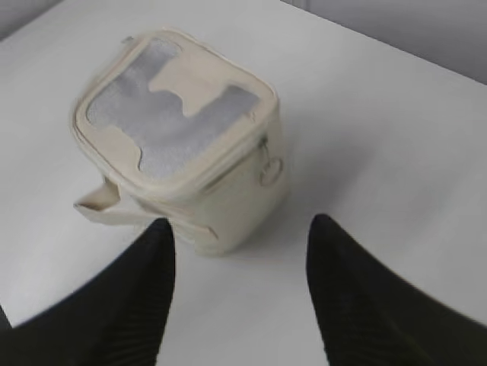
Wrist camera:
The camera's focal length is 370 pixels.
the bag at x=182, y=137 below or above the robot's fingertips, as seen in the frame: above
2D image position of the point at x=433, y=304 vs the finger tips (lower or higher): lower
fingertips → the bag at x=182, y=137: 18cm
